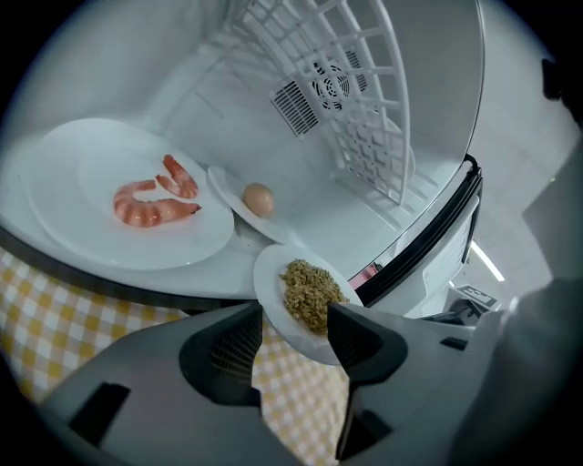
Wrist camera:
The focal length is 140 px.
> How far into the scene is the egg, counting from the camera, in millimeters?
178 mm
